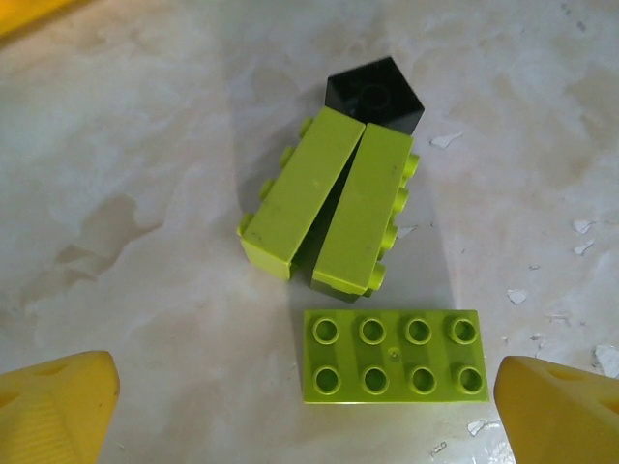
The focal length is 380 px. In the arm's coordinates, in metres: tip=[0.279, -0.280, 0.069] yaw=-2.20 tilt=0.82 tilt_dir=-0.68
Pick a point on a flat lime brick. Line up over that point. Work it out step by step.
Flat lime brick: at (395, 356)
Going straight down, the gripper lands at: (299, 375)
Error right in the image ≈ 0.032 m
Error up in the image ≈ 0.006 m
Image right, in the arm's axes = (cos(yaw), sin(yaw)) = (cos(-2.20), sin(-2.20)) = (-0.589, -0.808)
Image up, in the arm's axes = (-sin(yaw), cos(yaw)) = (0.808, -0.589)
Move = error right · image right + error up · image up = 0.032 · (-0.589, -0.808) + 0.006 · (0.808, -0.589) = (-0.014, -0.029) m
New position = tip + move = (0.279, -0.280) + (-0.014, -0.029) = (0.265, -0.309) m
Length of the move = √((-0.014)² + (-0.029)²) = 0.032 m
Lined up to begin with (within 0.02 m)? 0.032 ≥ 0.02, so no
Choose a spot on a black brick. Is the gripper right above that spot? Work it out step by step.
Black brick: at (376, 94)
Going straight down, the gripper lands at: (299, 375)
Error right in the image ≈ 0.031 m
Error up in the image ≈ 0.114 m
Image right, in the arm's axes = (cos(yaw), sin(yaw)) = (cos(-2.20), sin(-2.20)) = (-0.589, -0.808)
Image up, in the arm's axes = (-sin(yaw), cos(yaw)) = (0.808, -0.589)
Move = error right · image right + error up · image up = 0.031 · (-0.589, -0.808) + 0.114 · (0.808, -0.589) = (0.074, -0.092) m
New position = tip + move = (0.279, -0.280) + (0.074, -0.092) = (0.353, -0.372) m
Length of the move = √(0.074² + (-0.092)²) = 0.118 m
Lined up (within 0.02 m)? 0.118 ≥ 0.02, so no
